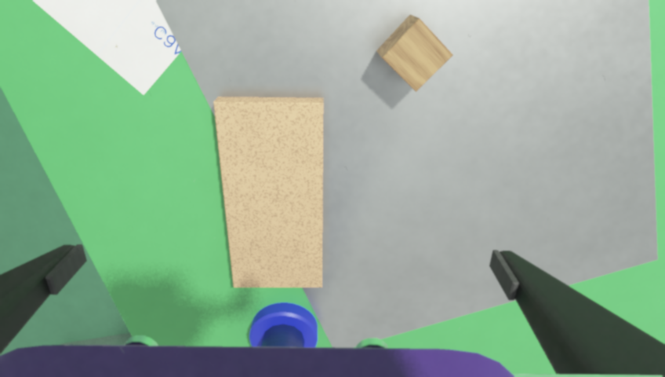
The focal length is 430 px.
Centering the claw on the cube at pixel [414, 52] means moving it 0.09 m to the right and 0.01 m up.
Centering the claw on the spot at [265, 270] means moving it 0.07 m to the left and 0.24 m down.
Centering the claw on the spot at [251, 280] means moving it 0.08 m to the left and 0.26 m down.
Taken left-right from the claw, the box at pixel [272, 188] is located 0.05 m to the left.
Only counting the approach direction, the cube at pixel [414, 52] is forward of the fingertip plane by 0.30 m.
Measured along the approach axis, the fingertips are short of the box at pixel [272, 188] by 0.32 m.
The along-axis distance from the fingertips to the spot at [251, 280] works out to 0.32 m.
